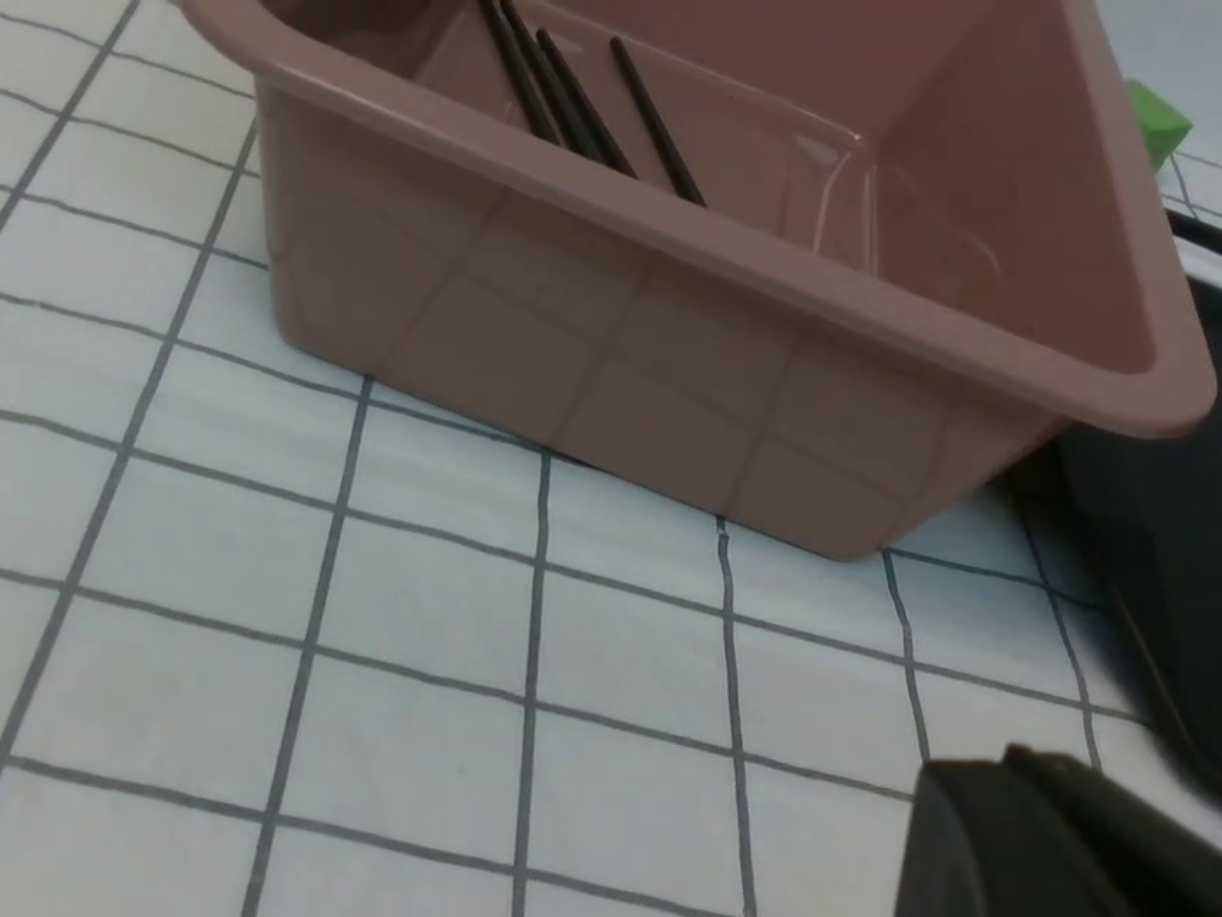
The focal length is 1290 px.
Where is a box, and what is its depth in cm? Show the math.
Pixel: (720, 358)
Opposite edges: (270, 279), (1185, 279)
Size in pixels = 1185 - 270 = 915 px
Real size ≈ 20.9 cm
Distance = focal length * real size / size in pixels = 1290 * 20.9 / 915 = 29.5 cm
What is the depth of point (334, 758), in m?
0.244
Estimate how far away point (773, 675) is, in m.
0.295
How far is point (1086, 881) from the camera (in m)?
0.095
